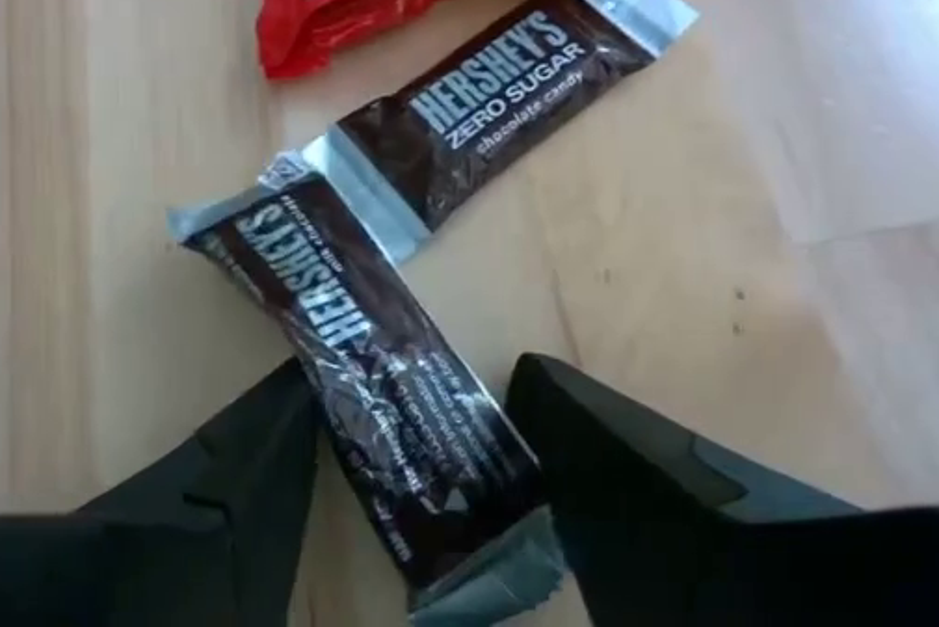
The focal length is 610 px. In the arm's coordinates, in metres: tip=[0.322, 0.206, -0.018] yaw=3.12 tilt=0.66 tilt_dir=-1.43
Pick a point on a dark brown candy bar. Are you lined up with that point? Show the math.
Dark brown candy bar: pixel (346, 330)
Spot straight below the gripper: (439, 392)
Offset right in the image ≈ -0.011 m
Offset up in the image ≈ 0.005 m
Image right, in the arm's axes = (cos(yaw), sin(yaw)) = (cos(3.12), sin(3.12)) = (-1.000, 0.022)
Image up, in the arm's axes = (-sin(yaw), cos(yaw)) = (-0.022, -1.000)
Move = offset right × image right + offset up × image up = -0.011 × (-1.000, 0.022) + 0.005 × (-0.022, -1.000) = (0.011, -0.005) m
Goal = tip + move = (0.322, 0.206) + (0.011, -0.005) = (0.333, 0.201) m
Length of the move = √(0.011² + (-0.005)²) = 0.012 m
Lined up (within 0.02 m)? 0.012 < 0.02, so yes
